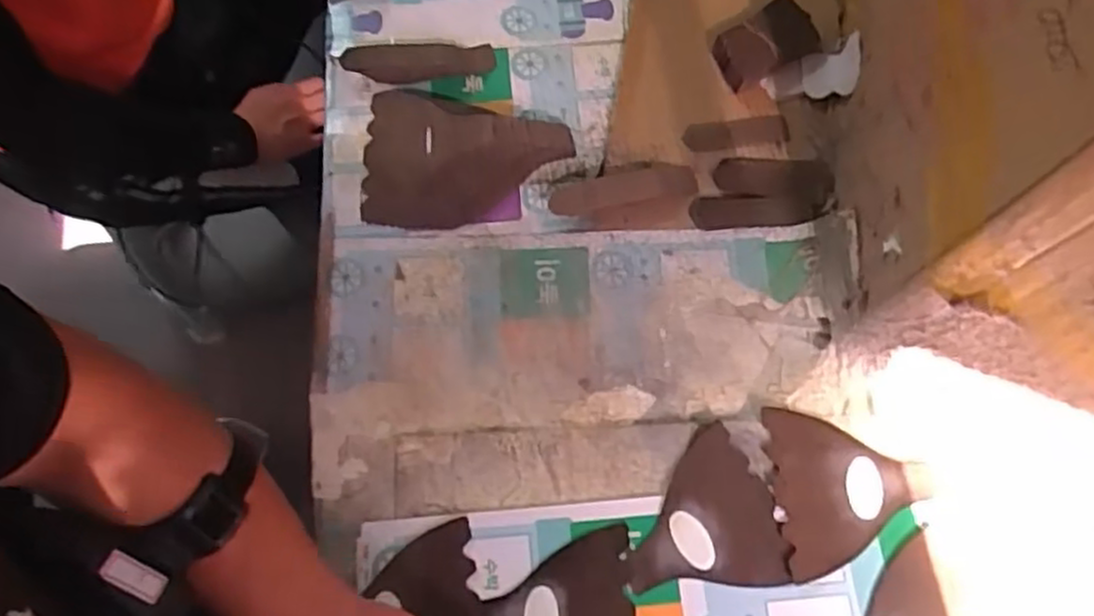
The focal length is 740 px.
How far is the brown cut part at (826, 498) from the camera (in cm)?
62.8
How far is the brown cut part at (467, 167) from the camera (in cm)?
73.6
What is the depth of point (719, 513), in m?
0.62
